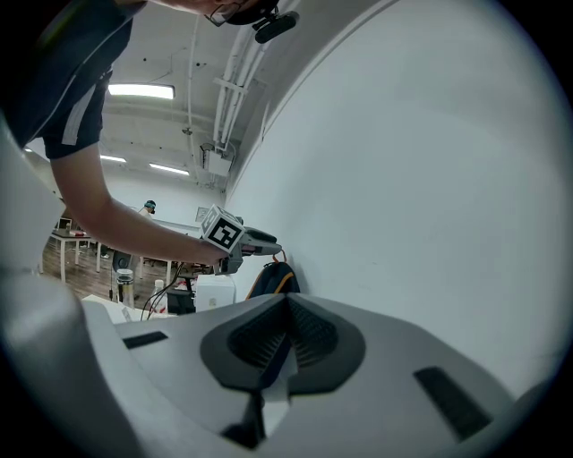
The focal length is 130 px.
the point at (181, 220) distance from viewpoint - 410.7 centimeters
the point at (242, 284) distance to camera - 80.9 centimeters
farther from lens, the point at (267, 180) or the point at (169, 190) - the point at (169, 190)
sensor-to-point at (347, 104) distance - 29.0 centimeters
